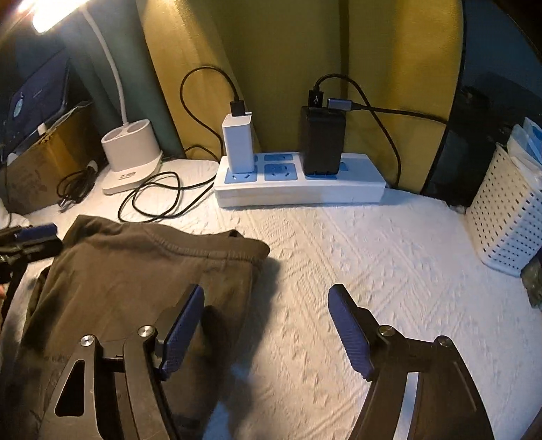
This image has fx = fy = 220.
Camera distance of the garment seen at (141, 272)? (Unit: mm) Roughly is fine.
Estimated at 154 millimeters.
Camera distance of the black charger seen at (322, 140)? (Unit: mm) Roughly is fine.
Estimated at 190 millimeters.
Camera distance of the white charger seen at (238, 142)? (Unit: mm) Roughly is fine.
Estimated at 204 millimeters.
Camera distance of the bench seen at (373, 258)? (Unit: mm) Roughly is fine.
Estimated at 177 millimeters.
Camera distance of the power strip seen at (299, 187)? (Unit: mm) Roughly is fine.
Estimated at 214 millimeters.
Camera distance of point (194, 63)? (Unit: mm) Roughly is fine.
Estimated at 178 millimeters.
